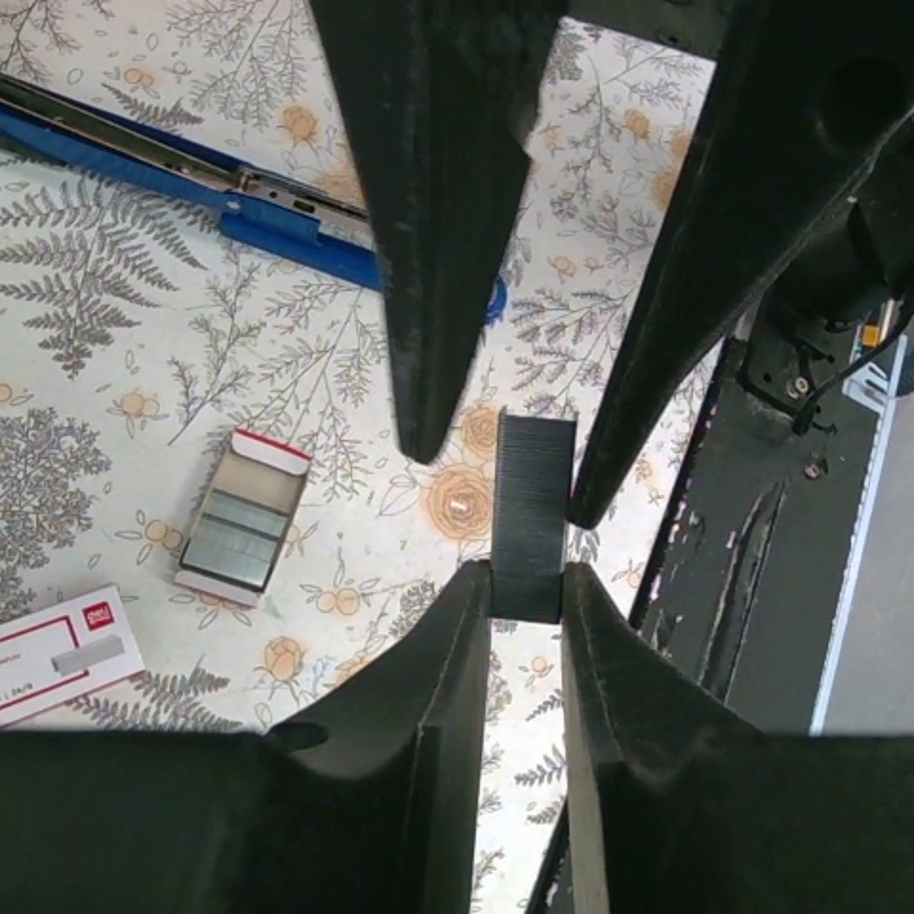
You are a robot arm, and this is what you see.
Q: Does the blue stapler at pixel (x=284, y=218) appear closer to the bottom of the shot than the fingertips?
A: No.
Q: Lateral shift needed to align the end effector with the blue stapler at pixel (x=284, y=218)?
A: Left by 12.5 cm.
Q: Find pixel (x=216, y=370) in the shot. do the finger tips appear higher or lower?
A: Lower.
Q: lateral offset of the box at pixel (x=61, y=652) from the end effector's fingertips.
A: Left by 19.2 cm.
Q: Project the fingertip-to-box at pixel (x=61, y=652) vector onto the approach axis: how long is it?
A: 7.3 cm.
